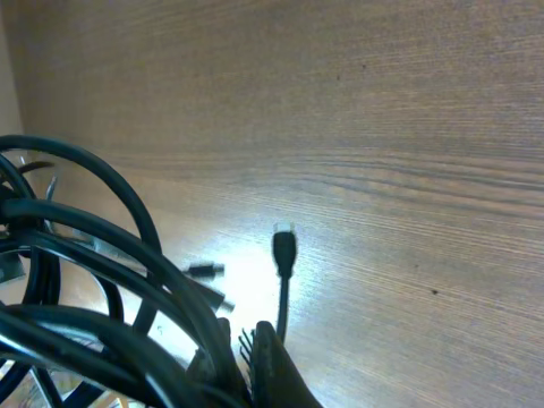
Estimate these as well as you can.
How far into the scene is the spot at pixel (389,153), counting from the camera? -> 29 centimetres
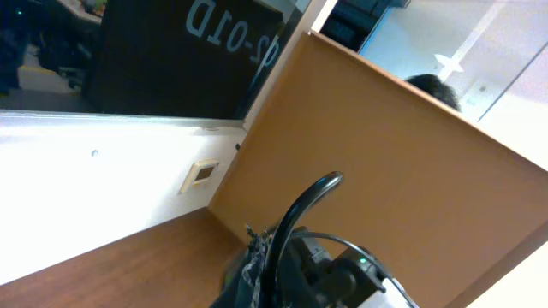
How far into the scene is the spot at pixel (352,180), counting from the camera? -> 92 centimetres
